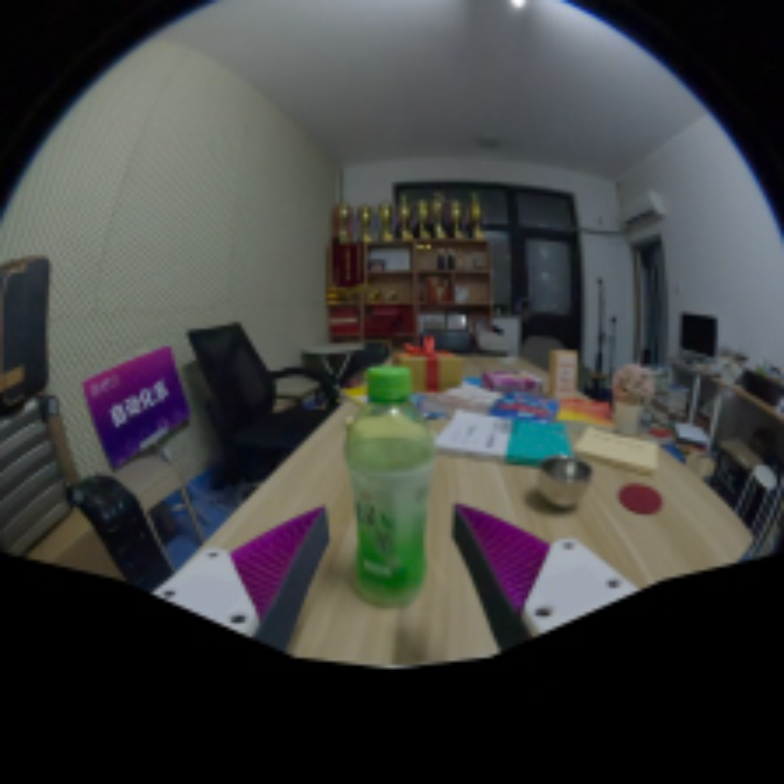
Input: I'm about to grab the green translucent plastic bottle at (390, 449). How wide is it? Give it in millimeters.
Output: 49
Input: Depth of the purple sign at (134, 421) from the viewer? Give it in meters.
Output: 0.962
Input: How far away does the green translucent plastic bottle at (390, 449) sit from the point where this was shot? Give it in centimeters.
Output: 18.4
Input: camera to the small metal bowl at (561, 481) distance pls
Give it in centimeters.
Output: 33.2
